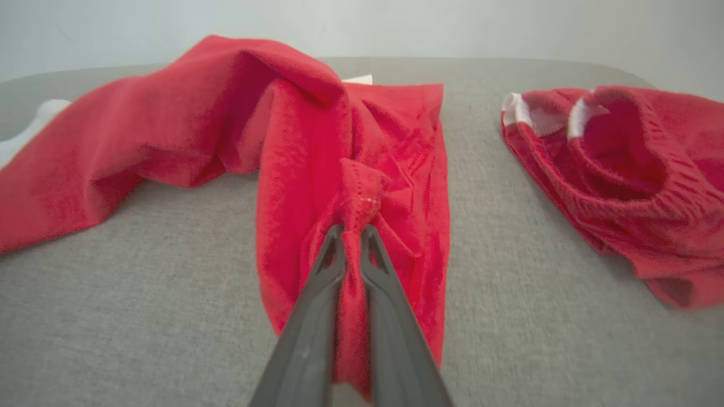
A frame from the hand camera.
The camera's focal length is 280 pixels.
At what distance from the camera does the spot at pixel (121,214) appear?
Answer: About 169 millimetres.
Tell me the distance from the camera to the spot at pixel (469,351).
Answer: About 113 millimetres.
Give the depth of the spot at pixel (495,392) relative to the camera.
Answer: About 104 millimetres.
